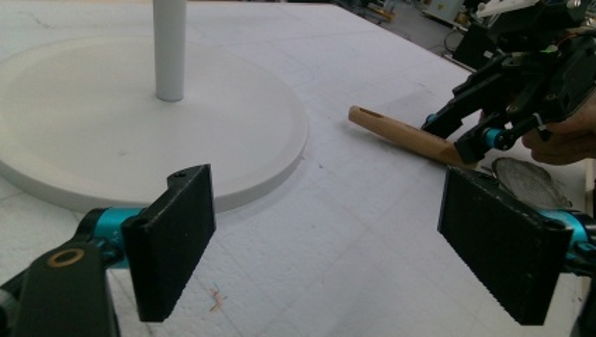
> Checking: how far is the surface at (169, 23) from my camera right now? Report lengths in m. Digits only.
0.187
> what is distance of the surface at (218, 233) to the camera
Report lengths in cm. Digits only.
16.2
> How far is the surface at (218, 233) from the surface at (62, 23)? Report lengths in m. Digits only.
0.279
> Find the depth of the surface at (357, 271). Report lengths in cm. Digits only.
16.8
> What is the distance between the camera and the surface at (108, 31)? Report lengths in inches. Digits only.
11.8
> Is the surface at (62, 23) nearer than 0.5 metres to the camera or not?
Yes.
